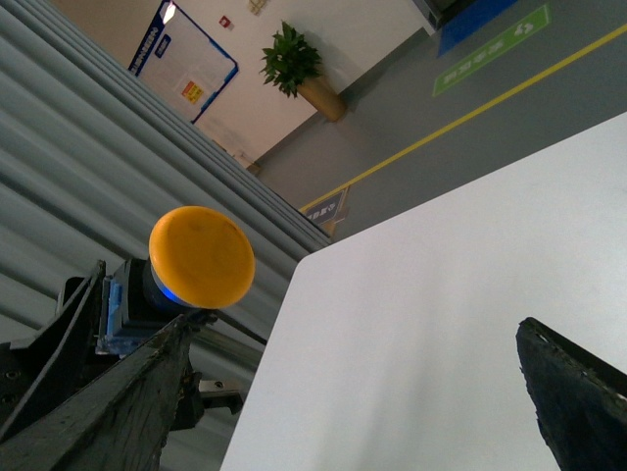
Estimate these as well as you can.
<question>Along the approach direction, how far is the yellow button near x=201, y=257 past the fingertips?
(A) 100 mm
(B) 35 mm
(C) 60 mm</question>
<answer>B</answer>
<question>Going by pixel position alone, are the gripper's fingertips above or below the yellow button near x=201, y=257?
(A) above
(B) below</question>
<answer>B</answer>
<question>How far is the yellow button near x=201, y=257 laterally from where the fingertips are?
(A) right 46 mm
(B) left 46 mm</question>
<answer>B</answer>
